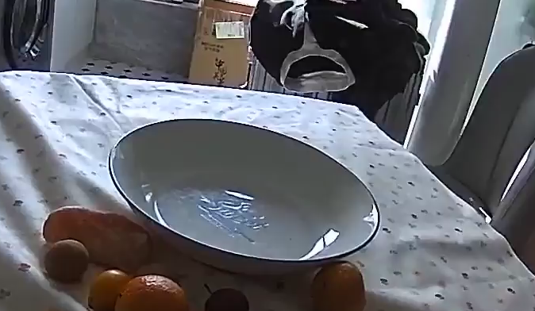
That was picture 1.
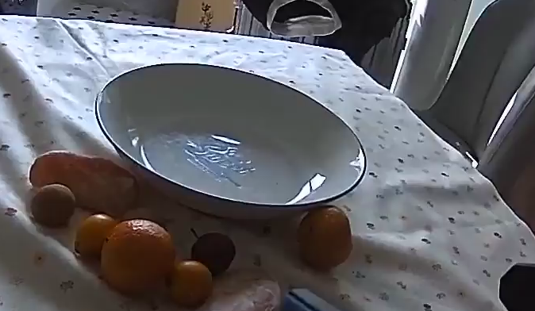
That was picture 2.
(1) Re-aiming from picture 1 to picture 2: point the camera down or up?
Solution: down
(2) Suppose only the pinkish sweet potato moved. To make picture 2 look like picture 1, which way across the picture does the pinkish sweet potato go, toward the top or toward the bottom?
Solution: toward the bottom
